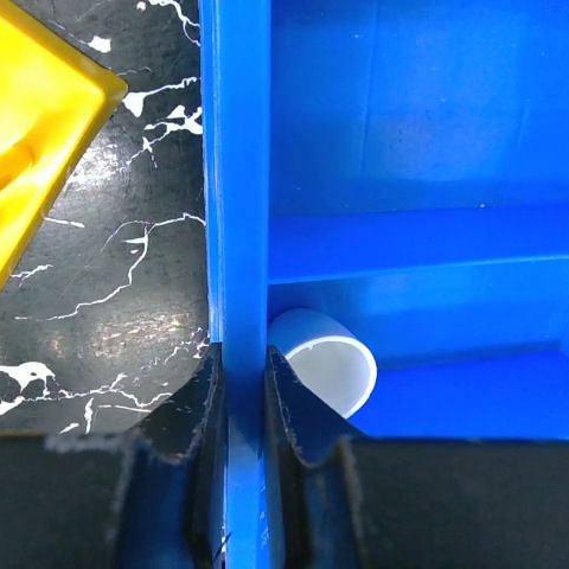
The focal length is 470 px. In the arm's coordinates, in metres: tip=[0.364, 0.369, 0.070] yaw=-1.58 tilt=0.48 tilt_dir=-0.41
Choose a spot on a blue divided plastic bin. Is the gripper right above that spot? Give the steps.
Blue divided plastic bin: pixel (415, 157)
Spot straight below the gripper: (244, 350)
Offset right in the image ≈ 0.079 m
Offset up in the image ≈ 0.051 m
Image right, in the arm's axes = (cos(yaw), sin(yaw)) = (cos(-1.58), sin(-1.58)) = (-0.009, -1.000)
Image up, in the arm's axes = (-sin(yaw), cos(yaw)) = (1.000, -0.009)
Move = offset right × image right + offset up × image up = 0.079 × (-0.009, -1.000) + 0.051 × (1.000, -0.009) = (0.050, -0.079) m
Goal = tip + move = (0.364, 0.369) + (0.050, -0.079) = (0.414, 0.290) m
Distance to move = √(0.050² + (-0.079)²) = 0.093 m
Lined up (within 0.02 m)? 0.093 ≥ 0.02, so no
